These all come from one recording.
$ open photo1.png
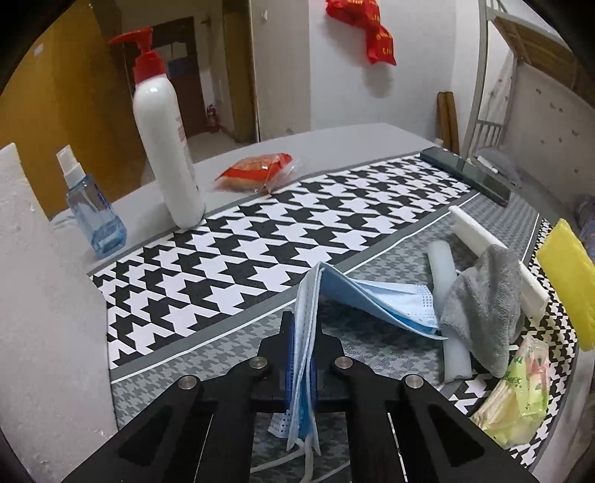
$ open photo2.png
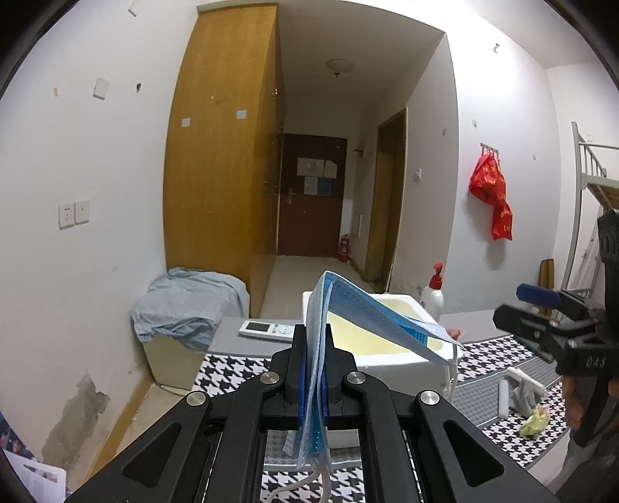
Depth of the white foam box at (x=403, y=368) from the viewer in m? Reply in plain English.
0.208 m or so.
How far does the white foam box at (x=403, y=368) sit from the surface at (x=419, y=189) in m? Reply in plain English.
approx 1.895 m
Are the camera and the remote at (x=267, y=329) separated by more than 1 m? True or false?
False.
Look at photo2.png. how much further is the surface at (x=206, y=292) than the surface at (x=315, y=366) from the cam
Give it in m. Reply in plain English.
I'd say 1.115 m.
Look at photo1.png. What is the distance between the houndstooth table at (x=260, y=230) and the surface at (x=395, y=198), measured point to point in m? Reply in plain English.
My estimate is 0.147 m.
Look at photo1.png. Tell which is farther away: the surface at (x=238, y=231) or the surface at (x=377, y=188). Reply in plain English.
It would be the surface at (x=377, y=188).
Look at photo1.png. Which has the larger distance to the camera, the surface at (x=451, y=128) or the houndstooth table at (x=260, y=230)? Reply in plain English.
The surface at (x=451, y=128) is deeper.
